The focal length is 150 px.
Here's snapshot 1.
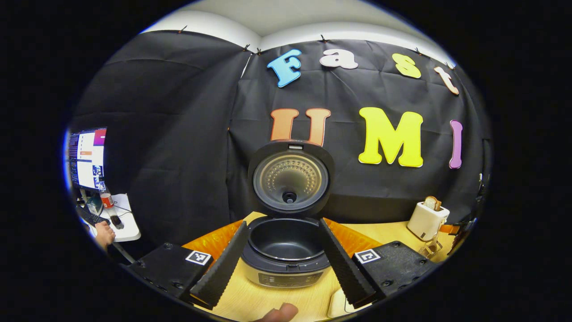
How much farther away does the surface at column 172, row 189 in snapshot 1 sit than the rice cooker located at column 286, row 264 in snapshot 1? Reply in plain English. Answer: Looks like 38.4 centimetres.
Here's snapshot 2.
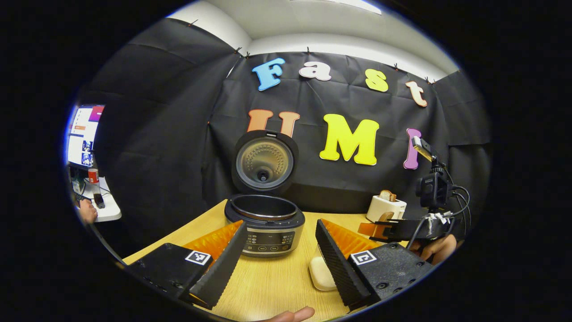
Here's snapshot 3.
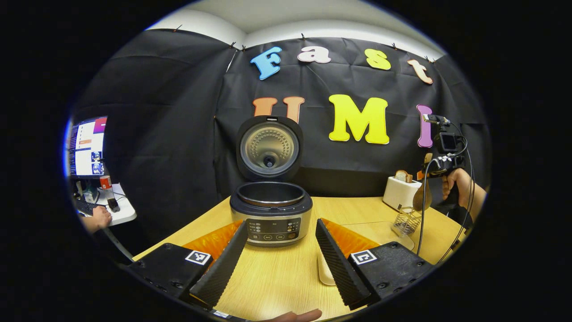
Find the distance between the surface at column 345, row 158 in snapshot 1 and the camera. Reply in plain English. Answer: Somewhere near 58.7 centimetres.
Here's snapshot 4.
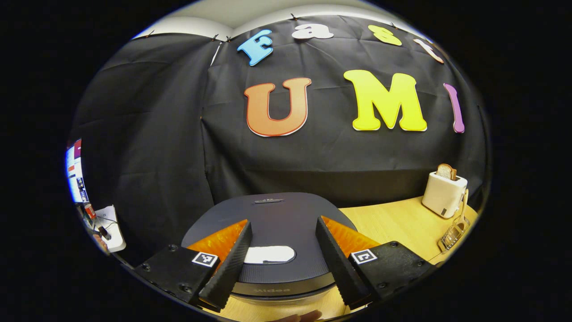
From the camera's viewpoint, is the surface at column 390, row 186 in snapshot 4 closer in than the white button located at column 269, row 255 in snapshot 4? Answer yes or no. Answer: No
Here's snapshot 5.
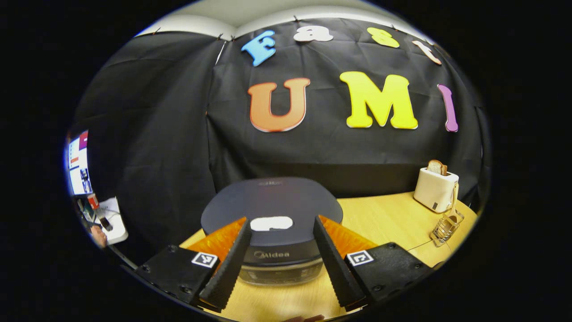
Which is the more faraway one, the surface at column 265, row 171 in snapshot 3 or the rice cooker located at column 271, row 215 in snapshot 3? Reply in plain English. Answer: My answer is the surface at column 265, row 171 in snapshot 3.
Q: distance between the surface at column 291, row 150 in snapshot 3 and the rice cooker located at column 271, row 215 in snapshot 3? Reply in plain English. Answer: 25.9 centimetres or so.
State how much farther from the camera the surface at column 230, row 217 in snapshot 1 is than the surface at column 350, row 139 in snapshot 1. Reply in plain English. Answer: by 21.6 centimetres
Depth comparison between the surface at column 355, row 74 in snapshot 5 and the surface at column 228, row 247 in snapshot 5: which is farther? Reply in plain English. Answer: It's the surface at column 355, row 74 in snapshot 5.
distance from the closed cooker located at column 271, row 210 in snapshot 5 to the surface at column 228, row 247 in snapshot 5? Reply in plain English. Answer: approx 9.9 centimetres
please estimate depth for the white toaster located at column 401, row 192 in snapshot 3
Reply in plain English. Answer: Roughly 47.3 centimetres from the viewpoint.
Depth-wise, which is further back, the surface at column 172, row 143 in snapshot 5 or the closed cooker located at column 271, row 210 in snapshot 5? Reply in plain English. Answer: The surface at column 172, row 143 in snapshot 5, I'd say.
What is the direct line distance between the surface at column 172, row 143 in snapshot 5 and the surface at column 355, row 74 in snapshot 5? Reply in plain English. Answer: Around 94.4 centimetres.
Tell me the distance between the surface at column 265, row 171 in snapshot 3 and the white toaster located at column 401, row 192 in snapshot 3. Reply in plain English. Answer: Approximately 60.6 centimetres.
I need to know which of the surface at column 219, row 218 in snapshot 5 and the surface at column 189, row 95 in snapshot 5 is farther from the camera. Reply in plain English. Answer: That's the surface at column 189, row 95 in snapshot 5.
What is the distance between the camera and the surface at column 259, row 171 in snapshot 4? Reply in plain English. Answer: 58.6 centimetres or so.
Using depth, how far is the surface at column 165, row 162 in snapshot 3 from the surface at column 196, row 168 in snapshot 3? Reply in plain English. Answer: I get 21.5 centimetres.
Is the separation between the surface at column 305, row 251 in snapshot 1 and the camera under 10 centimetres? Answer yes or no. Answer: No
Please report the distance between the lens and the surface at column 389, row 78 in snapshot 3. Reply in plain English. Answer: It's 52.1 centimetres away.
